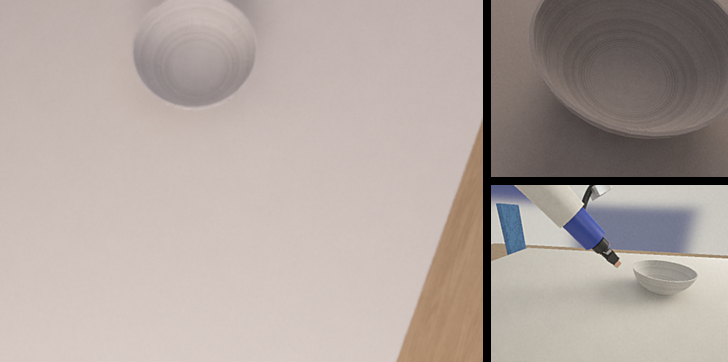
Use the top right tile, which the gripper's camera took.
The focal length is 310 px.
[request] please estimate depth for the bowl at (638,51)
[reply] 31.8 cm
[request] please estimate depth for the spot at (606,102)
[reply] 27.9 cm
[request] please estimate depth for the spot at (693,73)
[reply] 29.5 cm
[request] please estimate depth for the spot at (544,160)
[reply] 24.6 cm
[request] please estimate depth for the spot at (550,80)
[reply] 23.7 cm
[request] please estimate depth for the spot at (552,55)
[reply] 26.7 cm
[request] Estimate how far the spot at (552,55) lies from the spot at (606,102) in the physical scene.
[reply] 6.4 cm
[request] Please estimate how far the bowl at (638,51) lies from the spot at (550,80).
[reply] 11.6 cm
